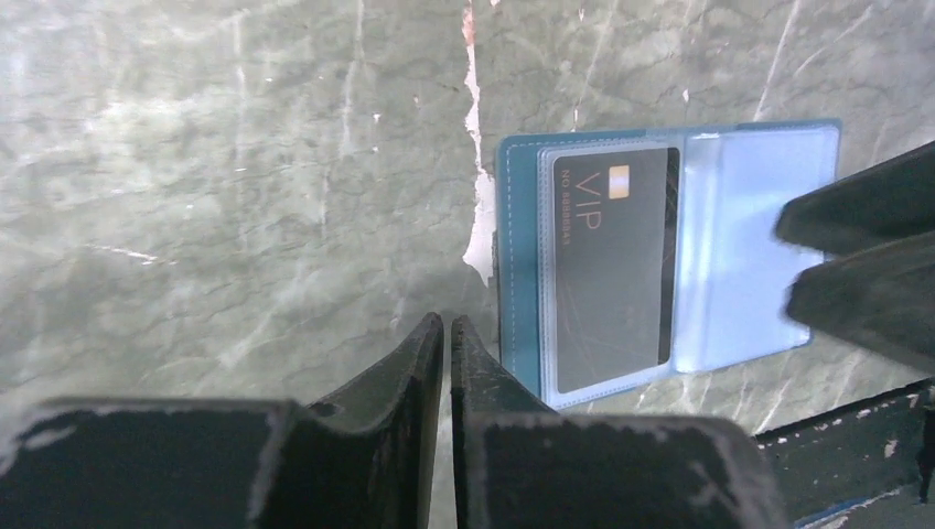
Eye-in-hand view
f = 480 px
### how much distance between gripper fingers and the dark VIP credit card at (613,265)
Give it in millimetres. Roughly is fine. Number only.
67

